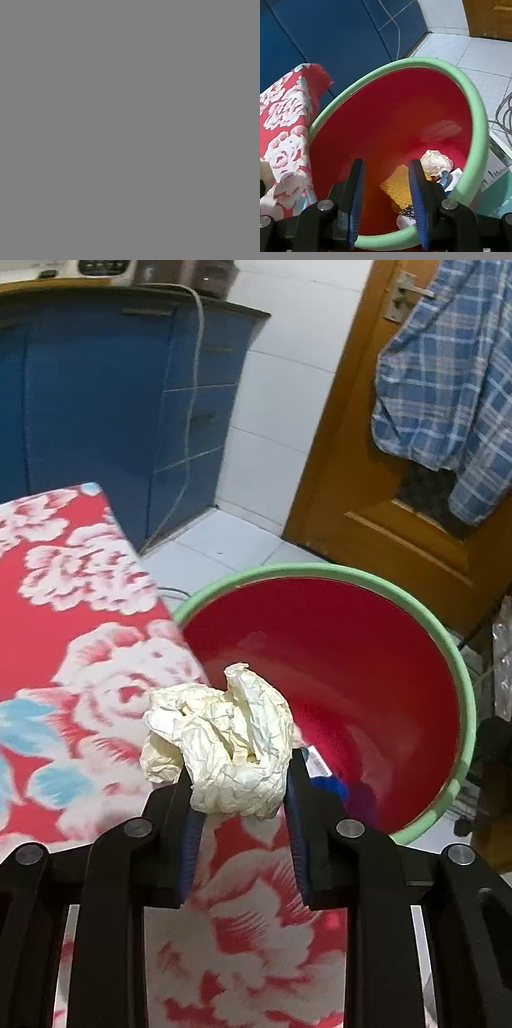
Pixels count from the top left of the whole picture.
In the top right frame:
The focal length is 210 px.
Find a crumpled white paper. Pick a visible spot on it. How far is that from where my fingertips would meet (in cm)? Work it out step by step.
Where the fingertips would meet: pixel (389, 169), depth ≈ 12.9 cm
Crumpled white paper: pixel (435, 160), depth ≈ 40.3 cm
Forward = object depth − fingertip depth = 40.3 − 12.9 = 27.4 cm
Right of the fingertips ≈ 9.4 cm
Down from the fingertips ≈ 6.2 cm
Distance = √(forward² + right² + down²) = √(27.4² + 9.4² + 6.2²) = 29.6 cm
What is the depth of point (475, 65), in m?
0.976
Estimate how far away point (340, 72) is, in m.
0.906
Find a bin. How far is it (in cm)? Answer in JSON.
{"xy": [477, 121], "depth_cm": 17.7}
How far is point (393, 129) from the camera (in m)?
0.386
